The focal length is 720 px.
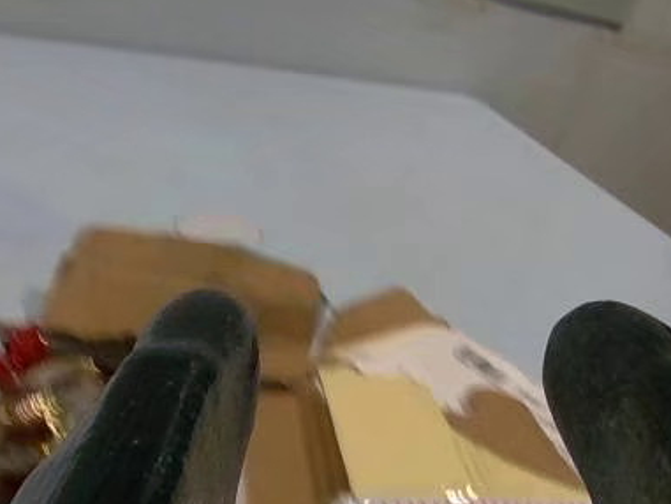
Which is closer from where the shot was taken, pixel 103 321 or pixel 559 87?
pixel 103 321

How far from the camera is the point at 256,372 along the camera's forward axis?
0.10m

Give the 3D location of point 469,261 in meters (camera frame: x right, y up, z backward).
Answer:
(0.085, -0.007, -0.454)

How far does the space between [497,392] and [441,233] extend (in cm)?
22.3

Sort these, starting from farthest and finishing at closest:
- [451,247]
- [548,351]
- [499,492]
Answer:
[451,247], [499,492], [548,351]

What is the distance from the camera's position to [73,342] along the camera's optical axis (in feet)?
0.88

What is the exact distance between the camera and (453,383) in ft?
0.88

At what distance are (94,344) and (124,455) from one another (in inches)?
8.55

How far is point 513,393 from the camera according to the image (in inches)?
10.89

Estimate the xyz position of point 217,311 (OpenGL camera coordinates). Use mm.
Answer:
(-15, -8, -93)

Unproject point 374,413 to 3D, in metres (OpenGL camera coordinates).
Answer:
(0.013, -0.053, -0.231)

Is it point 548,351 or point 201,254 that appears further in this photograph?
point 201,254

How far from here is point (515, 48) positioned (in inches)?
34.53

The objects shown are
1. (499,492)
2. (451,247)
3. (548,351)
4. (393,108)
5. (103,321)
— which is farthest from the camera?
(393,108)

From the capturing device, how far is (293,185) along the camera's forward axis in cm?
49.9

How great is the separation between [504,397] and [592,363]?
18.6 cm

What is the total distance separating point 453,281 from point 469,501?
226 millimetres

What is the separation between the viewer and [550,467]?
232 mm

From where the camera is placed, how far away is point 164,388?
0.230ft

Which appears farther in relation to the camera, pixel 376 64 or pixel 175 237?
pixel 376 64

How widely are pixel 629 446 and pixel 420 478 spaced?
139 mm

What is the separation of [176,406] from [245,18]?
82.2 centimetres

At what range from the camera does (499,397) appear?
0.27m
